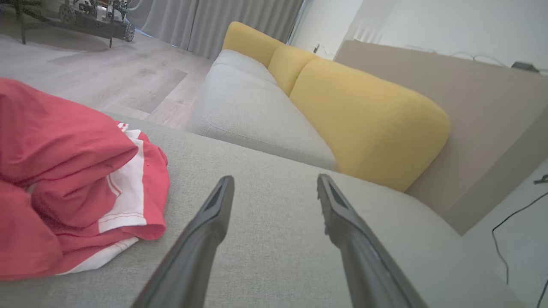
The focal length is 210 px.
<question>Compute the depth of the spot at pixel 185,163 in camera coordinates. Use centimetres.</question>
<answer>36.1 centimetres</answer>
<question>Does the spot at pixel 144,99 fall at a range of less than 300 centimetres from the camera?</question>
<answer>yes</answer>
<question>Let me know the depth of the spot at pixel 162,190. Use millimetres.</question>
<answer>267 millimetres</answer>
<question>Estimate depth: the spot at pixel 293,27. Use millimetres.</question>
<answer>3309 millimetres</answer>
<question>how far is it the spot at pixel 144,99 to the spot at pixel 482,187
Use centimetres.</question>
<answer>174.4 centimetres</answer>
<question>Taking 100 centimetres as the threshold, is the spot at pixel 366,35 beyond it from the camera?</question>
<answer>yes</answer>
